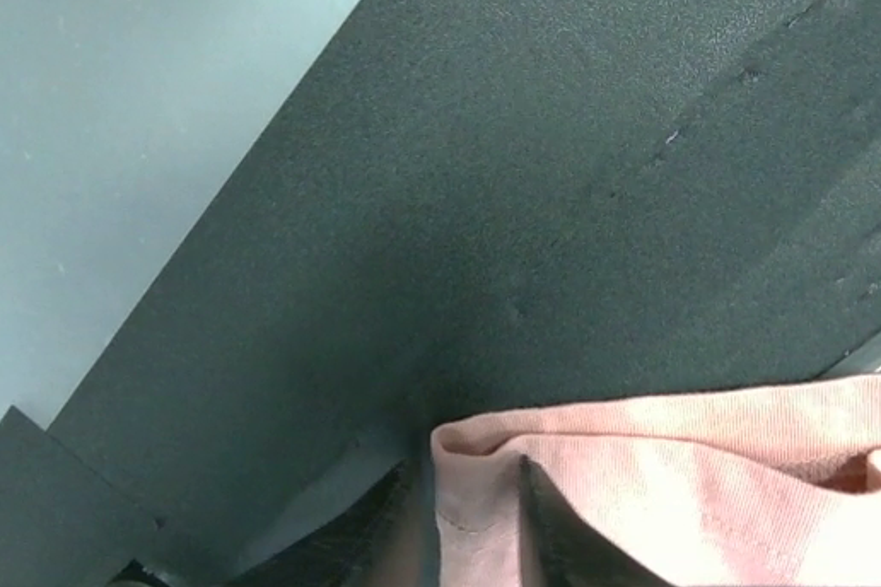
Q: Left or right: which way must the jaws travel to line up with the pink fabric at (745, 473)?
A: Right
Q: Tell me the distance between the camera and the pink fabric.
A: About 145 mm
